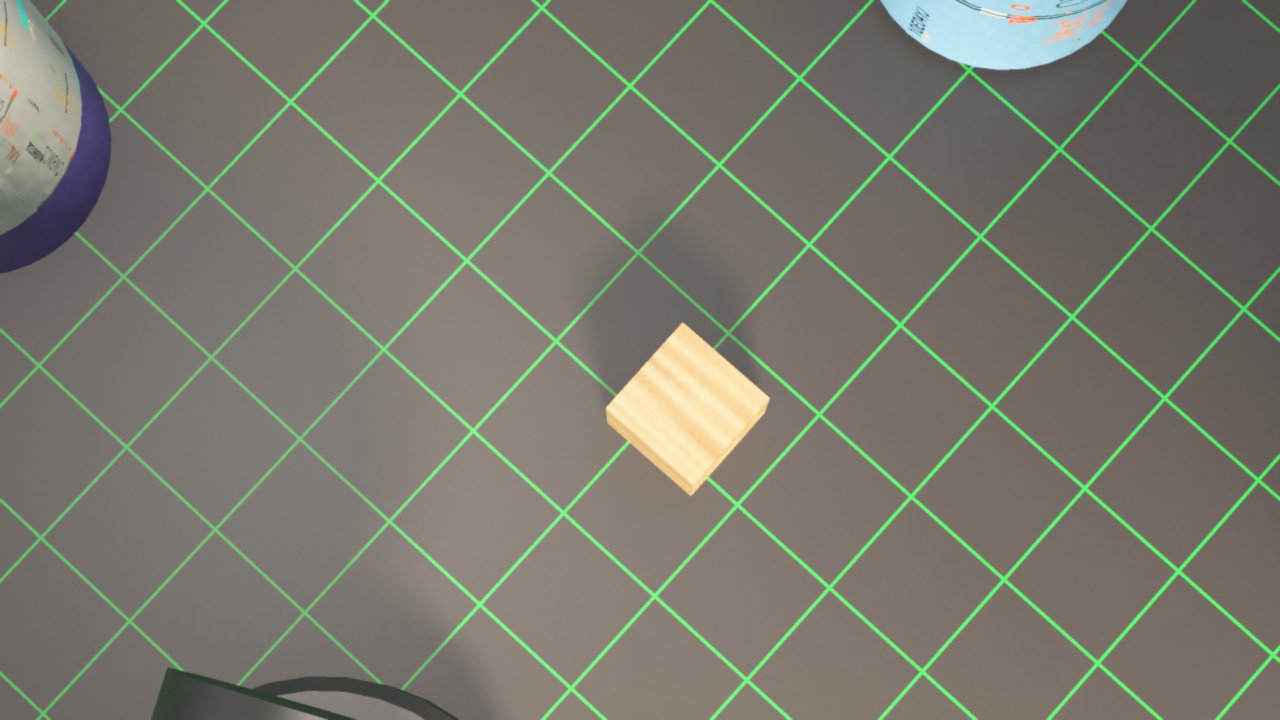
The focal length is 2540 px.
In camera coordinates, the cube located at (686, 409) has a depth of 69.6cm.
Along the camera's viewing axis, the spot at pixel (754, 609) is 71.9cm out.
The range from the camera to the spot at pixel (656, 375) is 69.7cm.
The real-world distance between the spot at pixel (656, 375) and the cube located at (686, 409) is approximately 1.2cm.
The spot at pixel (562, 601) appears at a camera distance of 72.0cm.
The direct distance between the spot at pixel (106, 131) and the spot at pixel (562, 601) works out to 18.9cm.
